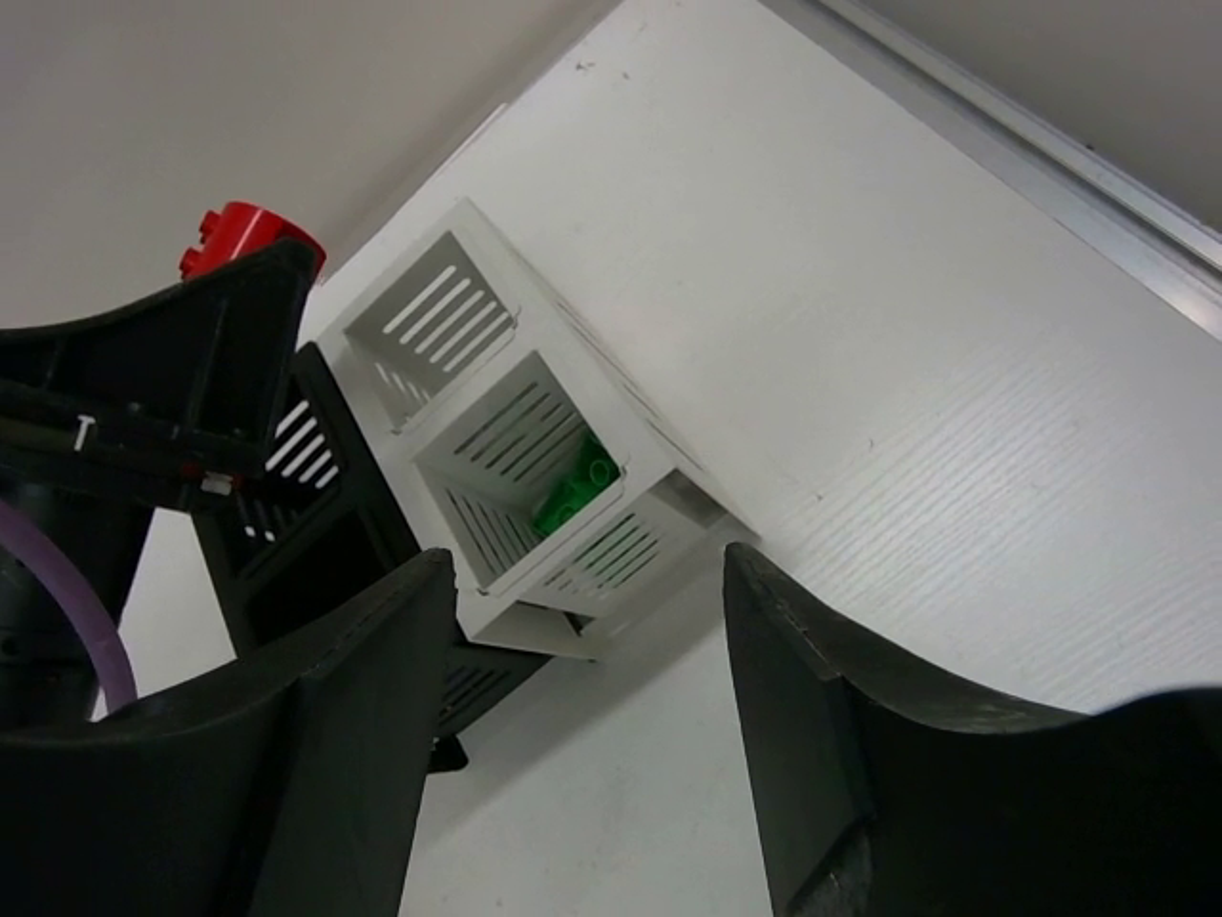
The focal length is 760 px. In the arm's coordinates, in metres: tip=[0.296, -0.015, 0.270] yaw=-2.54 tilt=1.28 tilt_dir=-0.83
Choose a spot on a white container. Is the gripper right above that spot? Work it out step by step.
White container: at (478, 386)
Going straight down, the gripper lands at: (839, 675)
Gap right in the image ≈ -0.113 m
Gap up in the image ≈ 0.116 m
Image right, in the arm's axes = (cos(yaw), sin(yaw)) = (cos(-2.54), sin(-2.54)) = (-0.824, -0.566)
Image up, in the arm's axes = (-sin(yaw), cos(yaw)) = (0.566, -0.824)
Move = gap right * image right + gap up * image up = -0.113 * (-0.824, -0.566) + 0.116 * (0.566, -0.824) = (0.159, -0.032) m
Target = tip + move = (0.296, -0.015) + (0.159, -0.032) = (0.455, -0.047) m
Distance to move = sqrt(0.159^2 + (-0.032)^2) = 0.162 m
Lined up (within 0.02 m)? 0.162 >= 0.02, so no
